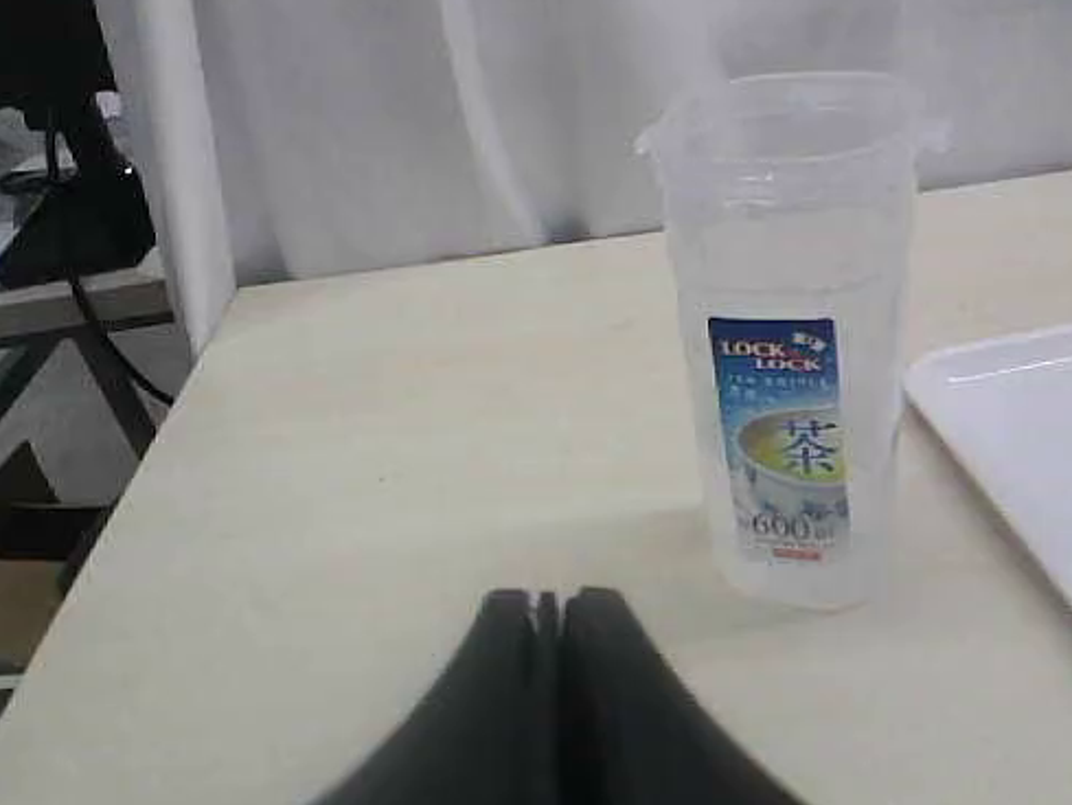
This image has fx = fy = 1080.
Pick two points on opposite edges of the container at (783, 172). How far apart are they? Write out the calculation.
Actual size ≈ 17.8 cm
Edges: (778, 75), (778, 599)
Size in the image = 599 - 75 = 524 px
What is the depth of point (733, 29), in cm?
61.4
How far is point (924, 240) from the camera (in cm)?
60.7
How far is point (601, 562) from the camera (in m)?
0.417
